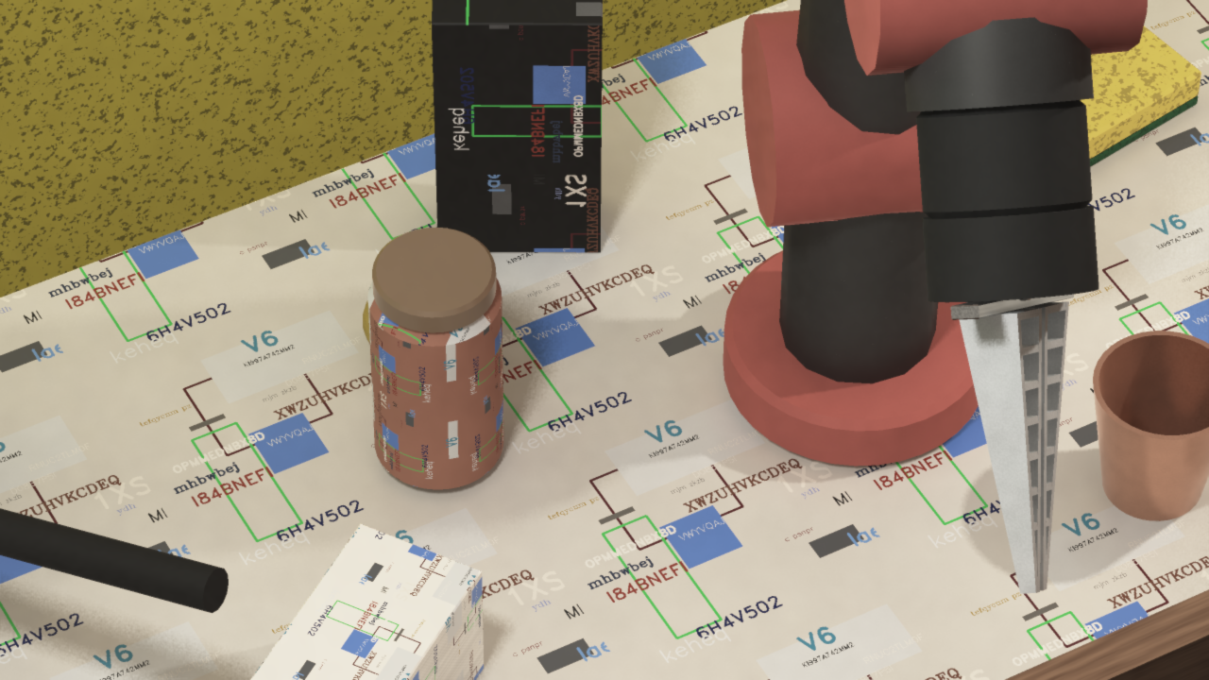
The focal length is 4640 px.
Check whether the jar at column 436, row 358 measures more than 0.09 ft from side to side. yes
